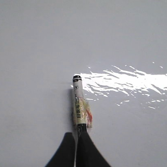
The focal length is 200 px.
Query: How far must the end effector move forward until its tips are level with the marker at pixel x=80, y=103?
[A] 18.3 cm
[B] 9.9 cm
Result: [A]
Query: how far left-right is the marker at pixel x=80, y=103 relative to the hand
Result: Right 0.8 cm.
